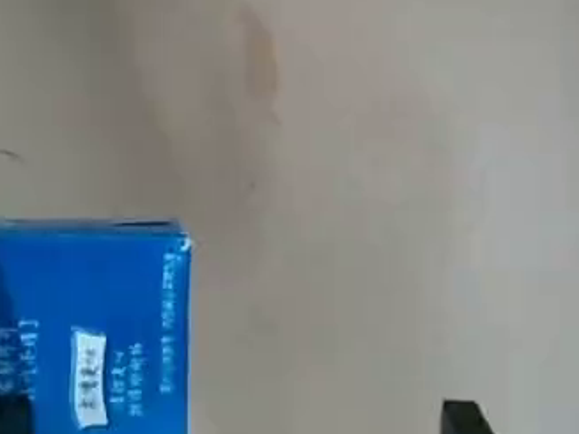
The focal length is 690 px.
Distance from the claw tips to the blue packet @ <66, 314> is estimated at 5.1 cm.
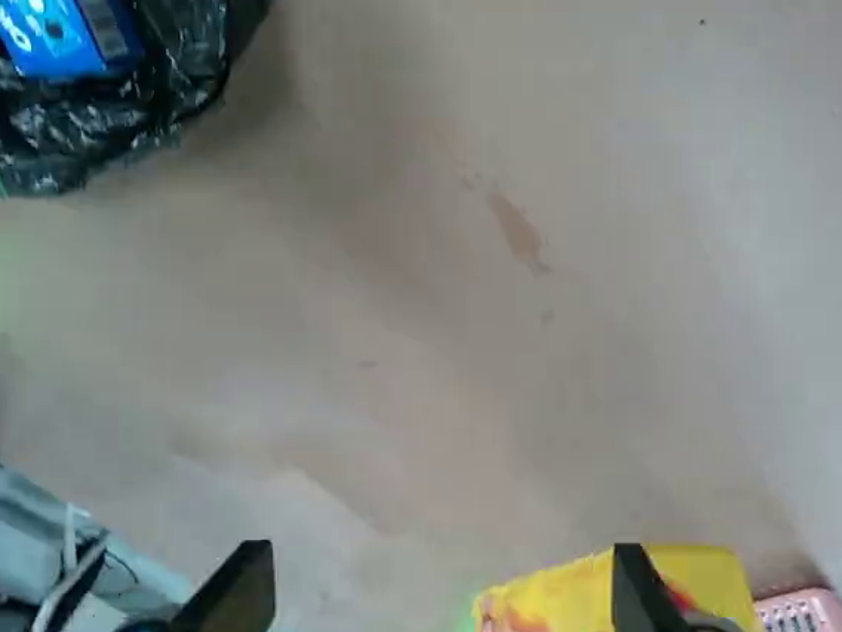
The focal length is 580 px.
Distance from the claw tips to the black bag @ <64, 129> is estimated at 42.6 cm.
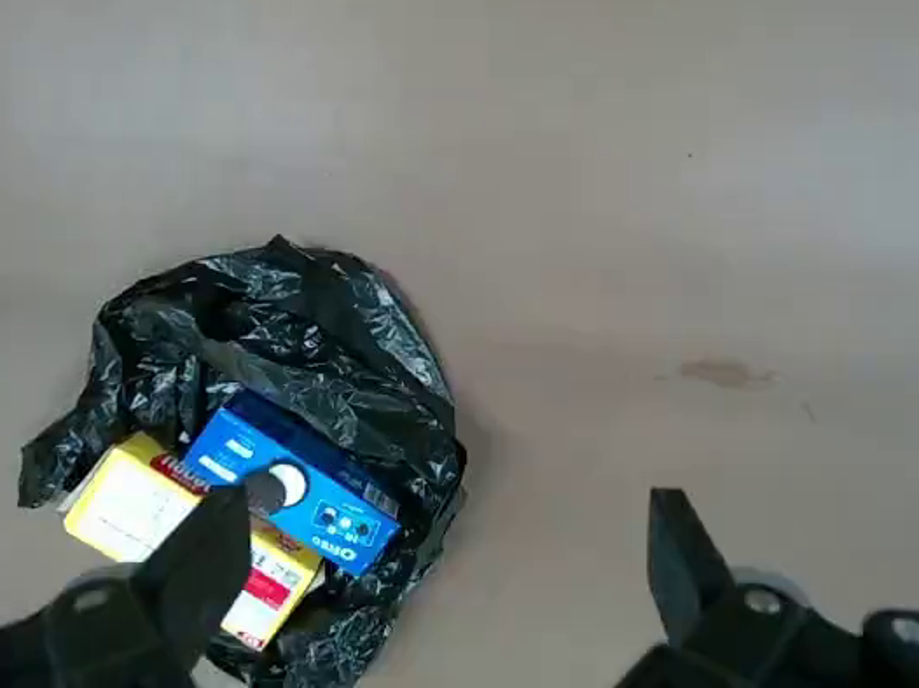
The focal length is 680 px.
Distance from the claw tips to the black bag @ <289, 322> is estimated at 36.7 cm.
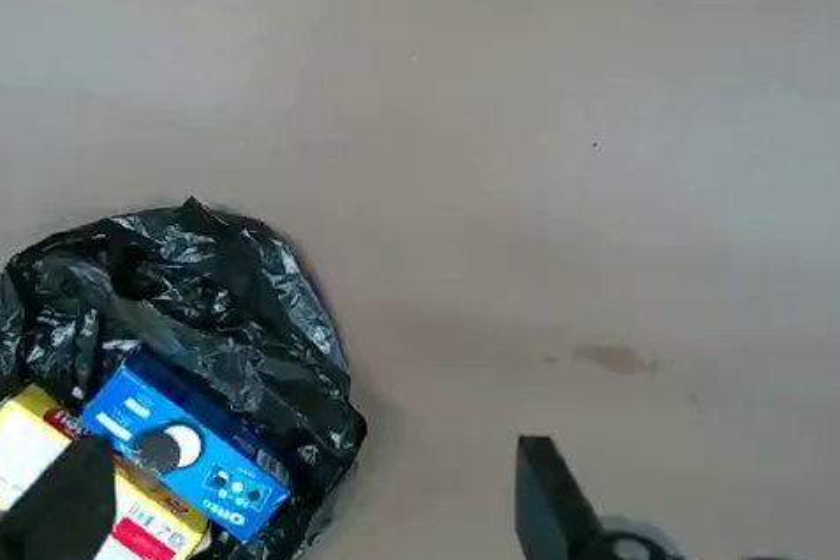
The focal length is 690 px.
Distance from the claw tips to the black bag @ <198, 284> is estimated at 36.5 cm.
